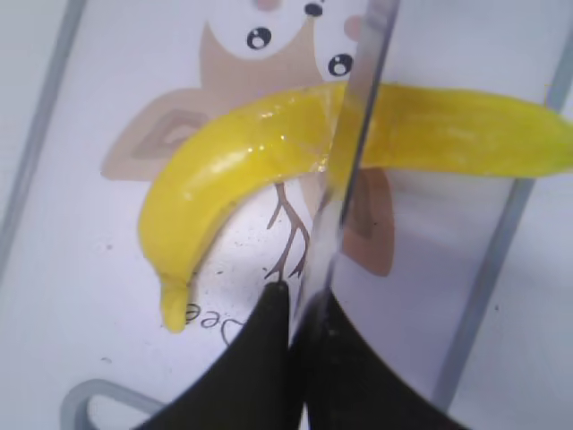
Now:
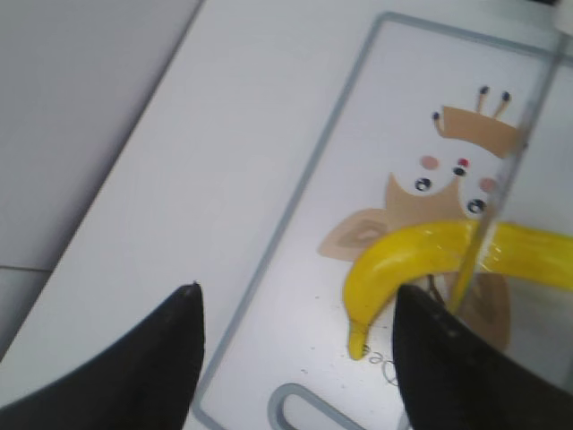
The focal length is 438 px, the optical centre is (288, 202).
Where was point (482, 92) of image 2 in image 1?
out of view
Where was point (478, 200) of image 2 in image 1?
[343, 54]
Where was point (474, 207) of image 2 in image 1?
[336, 67]
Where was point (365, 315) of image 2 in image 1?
[182, 264]
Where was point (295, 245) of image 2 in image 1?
[63, 164]
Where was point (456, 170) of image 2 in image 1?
[308, 8]
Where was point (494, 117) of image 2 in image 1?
out of view
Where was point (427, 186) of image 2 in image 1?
[265, 41]
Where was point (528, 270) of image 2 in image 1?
[421, 156]
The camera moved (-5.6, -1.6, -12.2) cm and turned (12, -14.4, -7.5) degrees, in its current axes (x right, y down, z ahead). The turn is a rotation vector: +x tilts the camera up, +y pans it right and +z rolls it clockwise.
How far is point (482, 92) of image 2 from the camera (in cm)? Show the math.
Match in image 1: out of view, so can't triangulate
Estimated depth ≈ 33.3 cm
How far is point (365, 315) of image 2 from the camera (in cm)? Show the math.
Match in image 1: (182, 264)
Lens distortion: small
Corrected for the turn = (182, 264) rotated by (-12, 14.4, 7.5) degrees = (278, 351)
Shift in x = 278 - 365 = -87 px
Pixels from centre = 278 - 288 = -10 px
Depth = (focal length × move right - pixels from centre × move ahead) / shift = (438 × (-5.6) - (-10) × (-12.2)) / (-87) = (-2452.8 - 122) / (-87) = -2574.8 / (-87) = 29.6 cm
